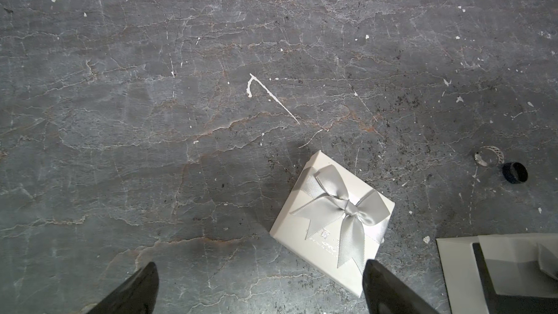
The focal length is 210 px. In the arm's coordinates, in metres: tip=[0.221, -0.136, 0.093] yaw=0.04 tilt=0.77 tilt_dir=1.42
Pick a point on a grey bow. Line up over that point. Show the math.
Grey bow: at (330, 206)
Going straight down, the gripper lands at: (243, 253)
Gap right in the picture ≈ 0.062 m
Gap up in the picture ≈ 0.034 m
Picture right, in the arm's axes = (cos(yaw), sin(yaw)) = (cos(0.04), sin(0.04)) = (0.999, 0.040)
Picture up, in the arm's axes = (-sin(yaw), cos(yaw)) = (-0.040, 0.999)
Move = gap right · picture right + gap up · picture up = 0.062 · (0.999, 0.040) + 0.034 · (-0.040, 0.999) = (0.061, 0.036) m
Target = tip + move = (0.221, -0.136) + (0.061, 0.036) = (0.282, -0.100) m
Distance to move = √(0.061² + 0.036²) = 0.071 m
Lined up to begin with (within 0.02 m)? 0.071 ≥ 0.02, so no
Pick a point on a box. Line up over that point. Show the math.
Box: at (318, 248)
Going straight down, the gripper lands at: (243, 253)
Gap right in the picture ≈ 0.051 m
Gap up in the picture ≈ 0.005 m
Picture right, in the arm's axes = (cos(yaw), sin(yaw)) = (cos(0.04), sin(0.04)) = (0.999, 0.040)
Picture up, in the arm's axes = (-sin(yaw), cos(yaw)) = (-0.040, 0.999)
Move = gap right · picture right + gap up · picture up = 0.051 · (0.999, 0.040) + 0.005 · (-0.040, 0.999) = (0.051, 0.007) m
Target = tip + move = (0.221, -0.136) + (0.051, 0.007) = (0.272, -0.129) m
Distance to move = √(0.051² + 0.007²) = 0.051 m
Lined up to begin with (within 0.02 m)? 0.051 ≥ 0.02, so no
